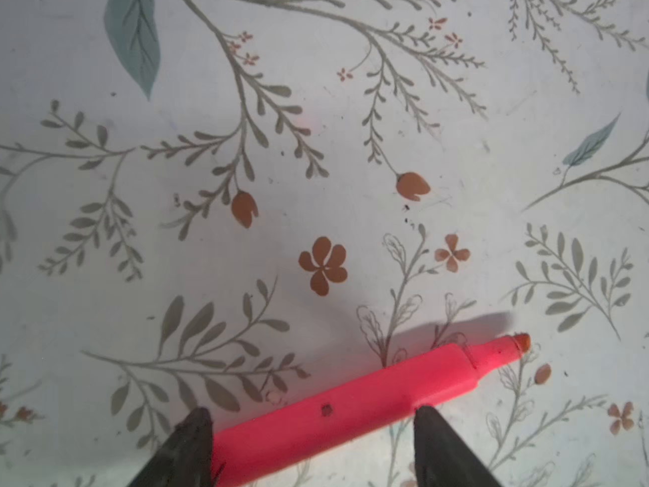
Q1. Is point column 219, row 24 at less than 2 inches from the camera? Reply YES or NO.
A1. NO.

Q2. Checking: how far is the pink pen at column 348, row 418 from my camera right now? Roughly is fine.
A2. 4 inches from the camera.

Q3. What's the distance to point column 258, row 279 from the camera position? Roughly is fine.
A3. About 4 inches.

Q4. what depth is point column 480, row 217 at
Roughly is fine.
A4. The camera is 5 inches from point column 480, row 217.

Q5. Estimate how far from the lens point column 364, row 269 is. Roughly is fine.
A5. Depth: 4 inches.

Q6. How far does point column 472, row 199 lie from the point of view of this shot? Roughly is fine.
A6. It's about 5 inches away.

